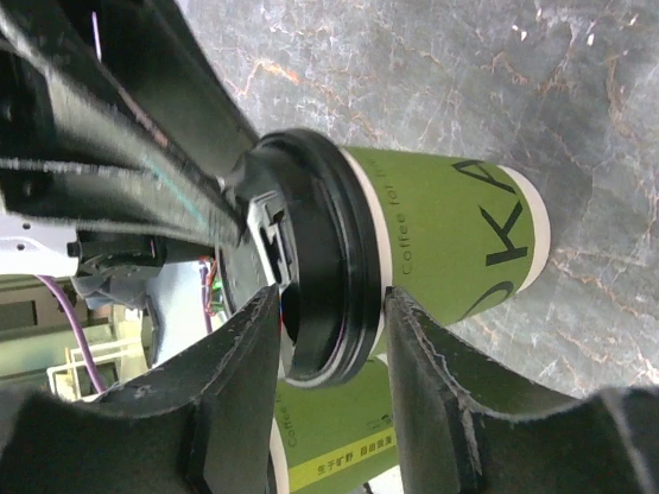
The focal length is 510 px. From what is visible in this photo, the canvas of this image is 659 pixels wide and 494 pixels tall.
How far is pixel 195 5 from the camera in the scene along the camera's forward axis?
1.864ft

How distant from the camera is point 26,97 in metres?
0.161

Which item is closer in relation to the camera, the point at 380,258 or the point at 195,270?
the point at 380,258

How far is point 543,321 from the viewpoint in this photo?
21.9 centimetres

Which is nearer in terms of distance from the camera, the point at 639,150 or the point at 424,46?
the point at 639,150

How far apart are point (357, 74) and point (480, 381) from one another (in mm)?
270

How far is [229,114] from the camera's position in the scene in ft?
0.638

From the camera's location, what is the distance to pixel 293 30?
1.246 feet

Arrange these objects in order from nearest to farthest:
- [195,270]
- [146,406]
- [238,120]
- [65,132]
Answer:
[146,406]
[65,132]
[238,120]
[195,270]

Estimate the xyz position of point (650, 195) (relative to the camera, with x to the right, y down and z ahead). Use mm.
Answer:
(111, -18, 175)

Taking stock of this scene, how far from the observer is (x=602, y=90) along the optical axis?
0.185 metres

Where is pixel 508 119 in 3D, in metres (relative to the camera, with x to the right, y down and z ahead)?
(0.079, -0.056, 0.223)

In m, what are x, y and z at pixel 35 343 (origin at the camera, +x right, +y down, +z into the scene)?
(-3.058, 1.005, 5.367)

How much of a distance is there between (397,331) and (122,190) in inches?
4.36

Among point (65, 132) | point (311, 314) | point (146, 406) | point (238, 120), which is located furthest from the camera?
point (238, 120)

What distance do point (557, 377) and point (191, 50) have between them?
196 mm

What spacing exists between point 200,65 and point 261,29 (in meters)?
0.267

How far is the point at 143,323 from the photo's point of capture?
937 millimetres

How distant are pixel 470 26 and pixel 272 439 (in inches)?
8.30

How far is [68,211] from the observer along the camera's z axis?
0.180m

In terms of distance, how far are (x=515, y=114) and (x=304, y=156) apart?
11.7cm

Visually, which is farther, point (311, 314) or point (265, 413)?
point (311, 314)

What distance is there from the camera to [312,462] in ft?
0.798
